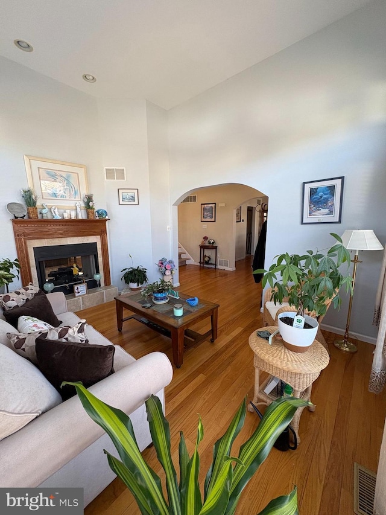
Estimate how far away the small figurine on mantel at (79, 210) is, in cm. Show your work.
Opposite edges: (78, 202), (79, 219)
Physical size ≈ 30.0 cm
Size in the image = √((79 − 78)² + (219 − 202)²) = 17 px
Focal length ≈ 200 px
Depth = focal length × physical size ÷ size in the image = 200 × 30.0 ÷ 17 = 352.9 cm
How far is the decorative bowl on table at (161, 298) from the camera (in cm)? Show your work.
Opposite edges: (152, 298), (169, 298)
Physical size ≈ 21.0 cm
Size in the image = 169 − 152 = 17 px
Depth = focal length × physical size ÷ size in the image = 200 × 21.0 ÷ 17 = 247.1 cm
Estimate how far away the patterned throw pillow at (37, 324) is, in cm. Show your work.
Opposite edges: (17, 326), (53, 326)
Physical size ≈ 26.3 cm
Size in the image = 53 − 17 = 36 px
Depth = focal length × physical size ÷ size in the image = 200 × 26.3 ÷ 36 = 146.1 cm
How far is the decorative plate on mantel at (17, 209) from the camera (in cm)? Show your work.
Opposite edges: (7, 209), (26, 209)
Physical size ≈ 28.2 cm
Size in the image = 26 − 7 = 19 px
Depth = focal length × physical size ÷ size in the image = 200 × 28.2 ÷ 19 = 296.8 cm
